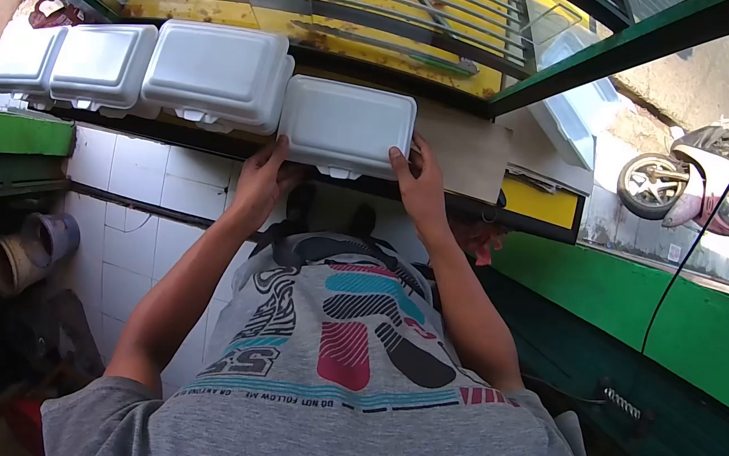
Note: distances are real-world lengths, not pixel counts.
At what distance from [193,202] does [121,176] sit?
0.37 meters

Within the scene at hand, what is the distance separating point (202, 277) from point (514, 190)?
0.50 metres

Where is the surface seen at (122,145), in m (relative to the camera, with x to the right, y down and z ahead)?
(-1.041, -0.342, 1.177)

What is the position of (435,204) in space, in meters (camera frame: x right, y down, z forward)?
(0.092, -0.030, 0.441)

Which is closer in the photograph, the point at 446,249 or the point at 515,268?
the point at 446,249

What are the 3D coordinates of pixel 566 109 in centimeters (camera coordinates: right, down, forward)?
(38.0, -20.5, 52.5)

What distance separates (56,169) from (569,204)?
1856 millimetres

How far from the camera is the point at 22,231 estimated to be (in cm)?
93.2

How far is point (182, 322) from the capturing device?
1.190ft

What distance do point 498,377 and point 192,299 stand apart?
0.38 meters

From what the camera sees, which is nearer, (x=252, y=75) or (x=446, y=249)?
(x=252, y=75)

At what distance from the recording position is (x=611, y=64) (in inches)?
9.39

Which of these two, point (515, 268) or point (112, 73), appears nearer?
point (112, 73)

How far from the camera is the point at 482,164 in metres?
0.53

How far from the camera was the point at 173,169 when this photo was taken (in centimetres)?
123.6

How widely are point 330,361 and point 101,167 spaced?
151.5cm

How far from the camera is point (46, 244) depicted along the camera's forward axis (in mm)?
1056

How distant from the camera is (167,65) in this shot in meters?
0.34

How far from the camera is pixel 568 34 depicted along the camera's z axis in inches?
20.35

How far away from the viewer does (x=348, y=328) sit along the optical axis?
0.28 metres

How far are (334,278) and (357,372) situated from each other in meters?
0.15
